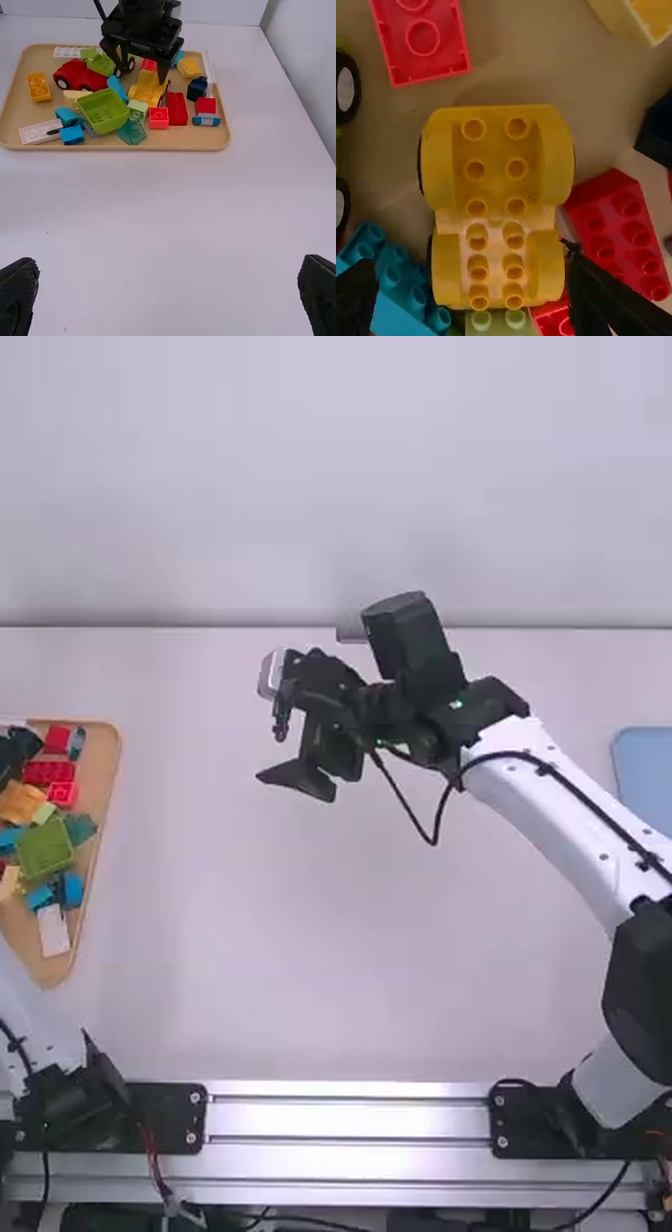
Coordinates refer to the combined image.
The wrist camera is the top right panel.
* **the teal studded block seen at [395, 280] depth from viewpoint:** 12.0 centimeters
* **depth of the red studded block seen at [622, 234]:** 12.2 centimeters
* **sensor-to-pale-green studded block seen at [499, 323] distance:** 12.8 centimeters
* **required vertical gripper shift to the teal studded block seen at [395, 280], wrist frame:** Down 2.4 centimeters
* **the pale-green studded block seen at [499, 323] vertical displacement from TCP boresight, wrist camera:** Down 4.8 centimeters
